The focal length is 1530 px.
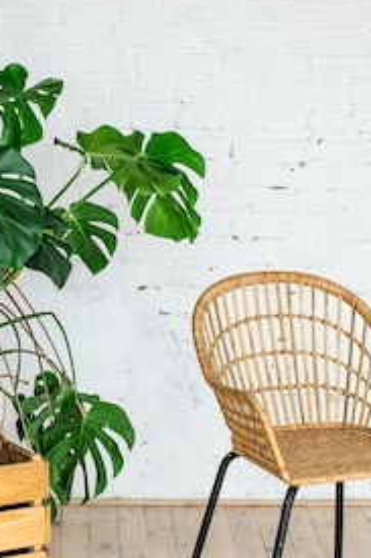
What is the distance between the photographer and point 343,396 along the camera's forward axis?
376 centimetres

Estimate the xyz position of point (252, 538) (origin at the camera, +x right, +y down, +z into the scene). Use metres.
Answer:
(0.17, 0.65, 3.87)

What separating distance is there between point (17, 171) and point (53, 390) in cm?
64

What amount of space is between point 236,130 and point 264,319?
0.59 meters

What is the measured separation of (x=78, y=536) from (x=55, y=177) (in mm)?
924

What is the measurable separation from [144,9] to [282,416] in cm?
112

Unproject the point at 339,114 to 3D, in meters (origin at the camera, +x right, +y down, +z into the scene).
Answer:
(0.41, -0.44, 4.06)

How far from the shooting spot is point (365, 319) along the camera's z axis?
3.60 metres

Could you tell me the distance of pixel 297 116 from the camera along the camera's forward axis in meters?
4.05

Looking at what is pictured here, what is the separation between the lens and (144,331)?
13.4 ft

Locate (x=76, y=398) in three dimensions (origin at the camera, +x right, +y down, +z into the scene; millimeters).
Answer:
(-240, 262, 3341)

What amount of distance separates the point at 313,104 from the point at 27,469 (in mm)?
1343

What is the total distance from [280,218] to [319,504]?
2.54ft

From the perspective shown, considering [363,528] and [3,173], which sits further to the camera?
[363,528]

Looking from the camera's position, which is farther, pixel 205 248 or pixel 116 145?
pixel 205 248

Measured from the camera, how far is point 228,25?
13.1 feet

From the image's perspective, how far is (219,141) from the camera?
4038 millimetres

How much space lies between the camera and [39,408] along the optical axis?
11.2 feet

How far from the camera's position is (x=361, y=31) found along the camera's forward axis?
4.03m

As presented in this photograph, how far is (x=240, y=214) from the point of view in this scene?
407 cm

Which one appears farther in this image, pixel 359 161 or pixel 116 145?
pixel 359 161
